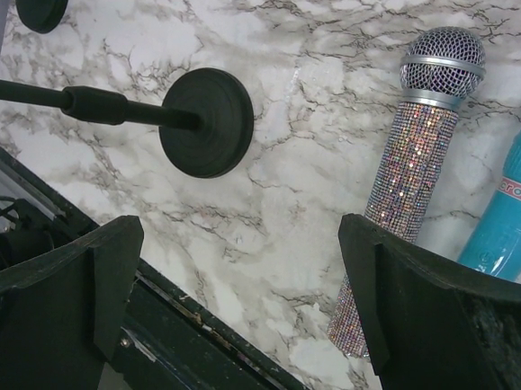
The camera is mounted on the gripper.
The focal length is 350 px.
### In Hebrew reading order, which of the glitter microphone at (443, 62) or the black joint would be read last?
the black joint

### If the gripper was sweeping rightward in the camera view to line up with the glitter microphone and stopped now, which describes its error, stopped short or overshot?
stopped short

